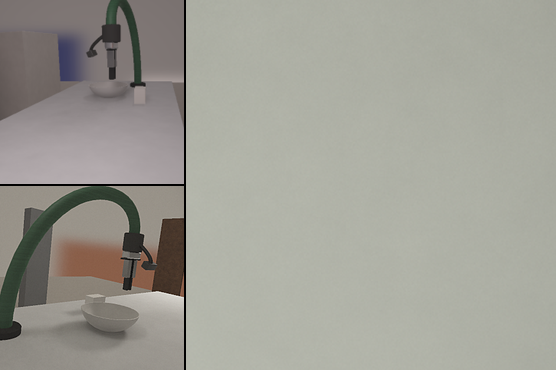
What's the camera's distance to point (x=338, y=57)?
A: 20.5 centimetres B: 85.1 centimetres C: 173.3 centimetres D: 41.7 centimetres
A
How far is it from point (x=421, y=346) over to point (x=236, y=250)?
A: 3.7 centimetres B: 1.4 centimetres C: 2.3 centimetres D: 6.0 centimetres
D
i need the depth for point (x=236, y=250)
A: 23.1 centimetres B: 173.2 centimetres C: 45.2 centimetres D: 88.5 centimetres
A
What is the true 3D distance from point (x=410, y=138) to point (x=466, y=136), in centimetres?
1.4 centimetres
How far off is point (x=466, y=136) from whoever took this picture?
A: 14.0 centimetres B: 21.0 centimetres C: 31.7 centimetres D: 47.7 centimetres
B
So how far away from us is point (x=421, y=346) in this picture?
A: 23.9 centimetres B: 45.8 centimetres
A
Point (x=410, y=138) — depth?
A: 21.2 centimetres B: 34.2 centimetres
A
